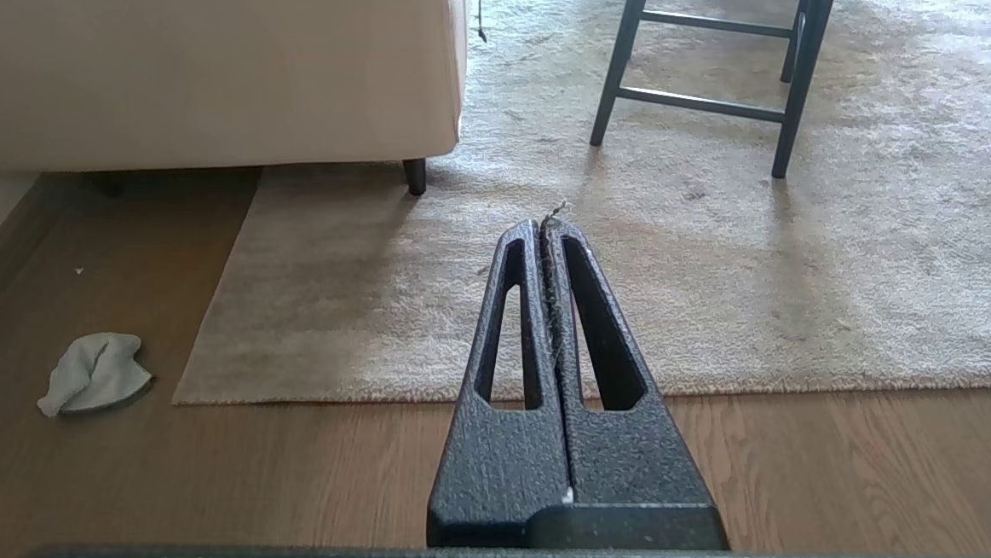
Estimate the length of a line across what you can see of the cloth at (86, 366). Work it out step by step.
Actual size ≈ 11.6 cm
Opposite edges: (79, 338), (99, 409)
Size in the image = √((99 − 79)² + (409 − 338)²) = 74 px
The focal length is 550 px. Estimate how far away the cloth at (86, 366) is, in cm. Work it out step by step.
Depth = focal length × actual size ÷ size in the image = 550 × 11.6 ÷ 74 = 86.2 cm
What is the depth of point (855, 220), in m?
1.014
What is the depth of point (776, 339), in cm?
86.0
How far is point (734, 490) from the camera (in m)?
0.721
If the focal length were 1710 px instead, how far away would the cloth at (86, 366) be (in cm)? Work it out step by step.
Depth = focal length × actual size ÷ size in the image = 1710 × 11.6 ÷ 74 = 268.1 cm
